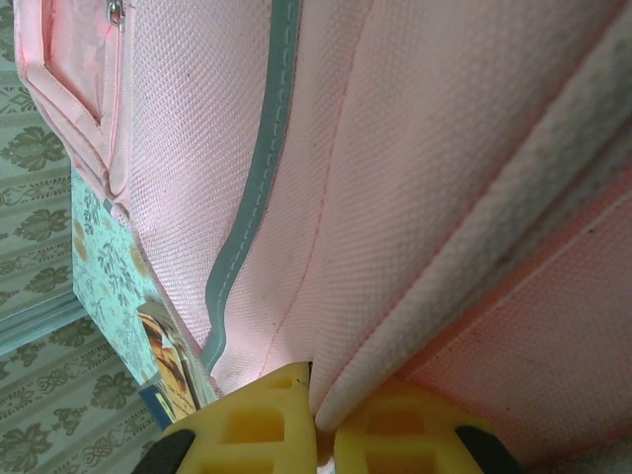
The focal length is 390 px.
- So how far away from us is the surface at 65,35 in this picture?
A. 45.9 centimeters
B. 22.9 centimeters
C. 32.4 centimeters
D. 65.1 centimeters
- B. 22.9 centimeters
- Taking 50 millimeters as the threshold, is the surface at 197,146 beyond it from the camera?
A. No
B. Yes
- B. Yes
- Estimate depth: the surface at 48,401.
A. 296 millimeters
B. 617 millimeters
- B. 617 millimeters
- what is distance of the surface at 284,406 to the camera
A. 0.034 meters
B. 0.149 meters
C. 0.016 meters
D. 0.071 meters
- D. 0.071 meters
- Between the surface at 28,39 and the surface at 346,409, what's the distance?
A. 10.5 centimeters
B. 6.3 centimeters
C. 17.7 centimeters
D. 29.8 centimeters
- D. 29.8 centimeters
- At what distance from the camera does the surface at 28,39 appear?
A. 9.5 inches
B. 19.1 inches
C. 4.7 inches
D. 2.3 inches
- A. 9.5 inches
